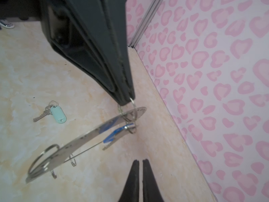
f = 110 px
Tell me the distance from the viewpoint to the spot at (10, 72).
=> 293 mm
Tell me the distance from the viewpoint to the mint-tagged key seen at (57, 113).
=> 296 mm
Tell me the distance from the viewpoint to the spot at (191, 112).
=> 526 mm
Tell me the distance from the viewpoint to the spot at (222, 42).
=> 425 mm
Tell me the distance from the viewpoint to the spot at (196, 138).
=> 511 mm
